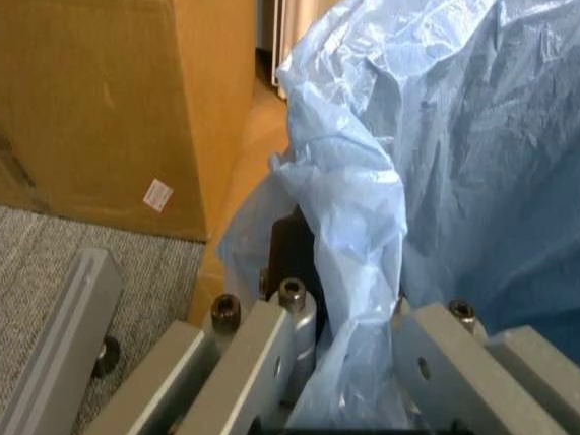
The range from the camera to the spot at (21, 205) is 50.7cm.
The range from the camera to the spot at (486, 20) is 13.6cm.
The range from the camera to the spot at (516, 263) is 19.6cm.
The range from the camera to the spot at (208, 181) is 46.4cm.
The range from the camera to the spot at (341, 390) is 9.5cm.
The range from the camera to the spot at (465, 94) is 15.7cm.
